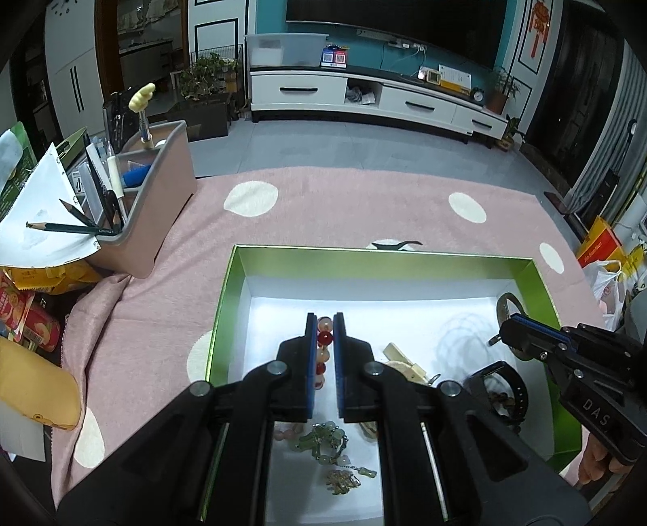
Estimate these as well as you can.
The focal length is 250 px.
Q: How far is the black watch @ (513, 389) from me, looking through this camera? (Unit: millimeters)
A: About 156 mm
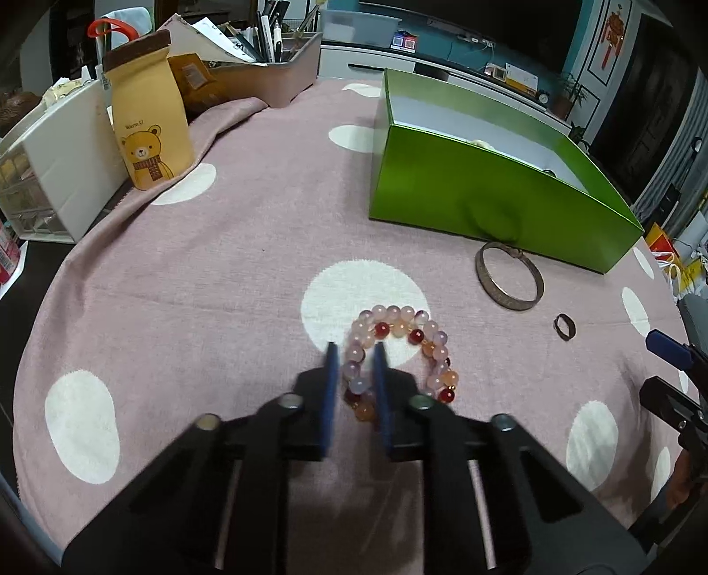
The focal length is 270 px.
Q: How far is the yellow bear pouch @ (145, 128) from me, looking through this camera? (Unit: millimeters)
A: About 142 mm
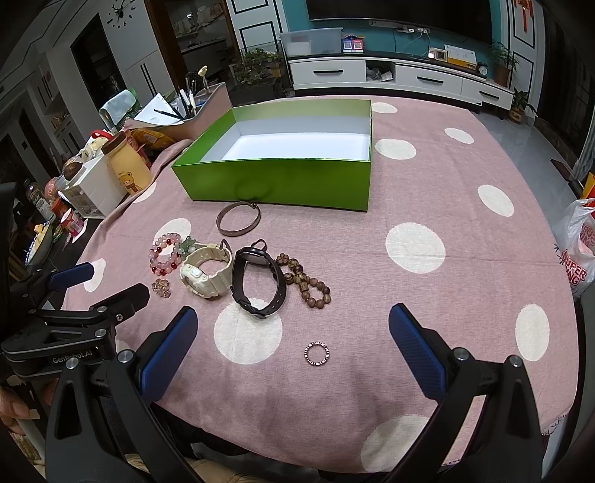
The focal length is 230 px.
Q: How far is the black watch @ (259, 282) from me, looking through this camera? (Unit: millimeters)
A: About 239 mm
